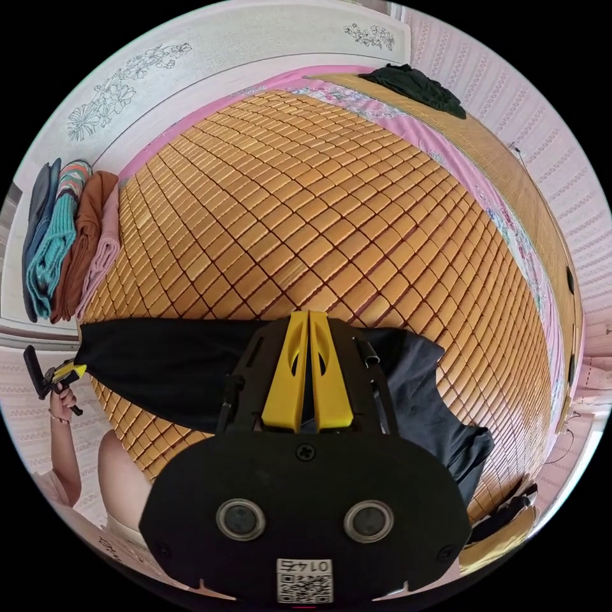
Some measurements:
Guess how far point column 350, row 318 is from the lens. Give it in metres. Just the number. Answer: 0.188
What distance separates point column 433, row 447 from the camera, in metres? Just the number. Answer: 0.151
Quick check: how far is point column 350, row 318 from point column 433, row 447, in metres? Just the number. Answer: 0.200
